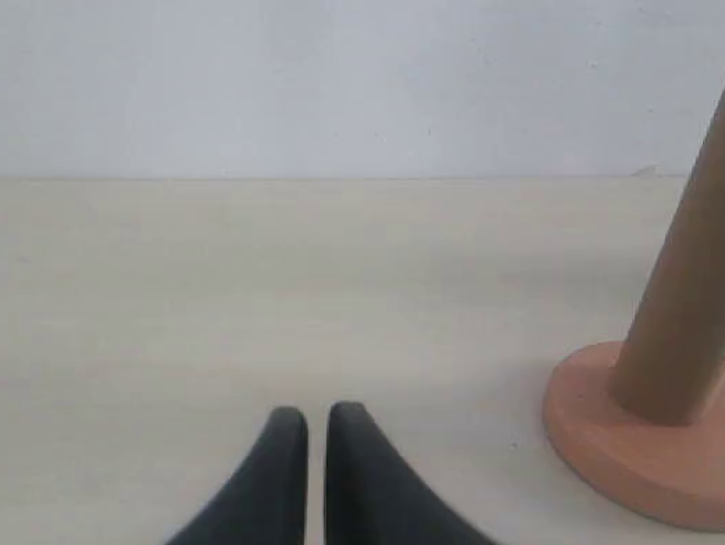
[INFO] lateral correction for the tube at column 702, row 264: right
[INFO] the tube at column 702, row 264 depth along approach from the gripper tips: 7.7 inches
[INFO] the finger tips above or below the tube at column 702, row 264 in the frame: below
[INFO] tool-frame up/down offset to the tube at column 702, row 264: 0.8 inches down
